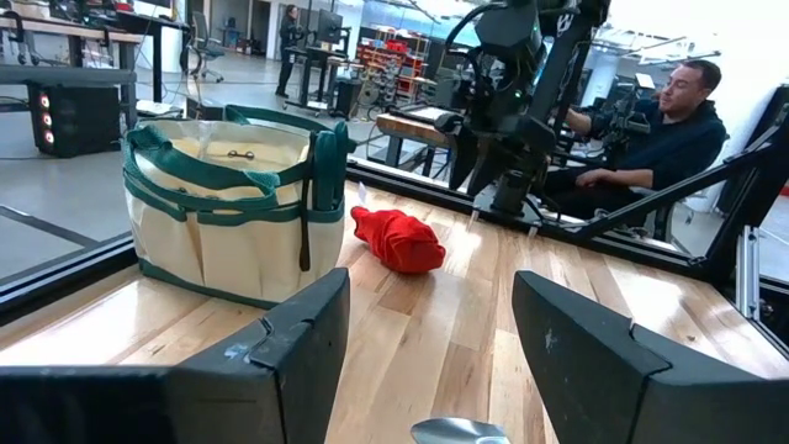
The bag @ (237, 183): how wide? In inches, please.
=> The span of the bag @ (237, 183) from edge to edge is 7.3 in.
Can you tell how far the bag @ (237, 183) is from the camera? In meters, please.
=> The bag @ (237, 183) is at a depth of 0.306 m.
